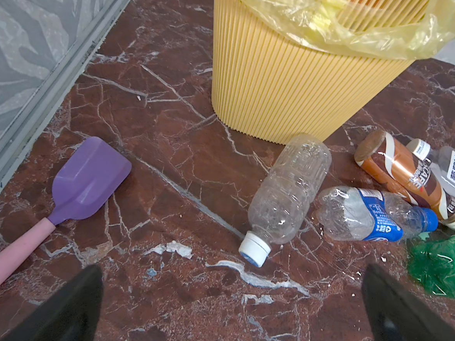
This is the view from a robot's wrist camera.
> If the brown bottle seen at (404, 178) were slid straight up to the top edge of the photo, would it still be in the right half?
yes
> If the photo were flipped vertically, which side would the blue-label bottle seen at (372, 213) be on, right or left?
right
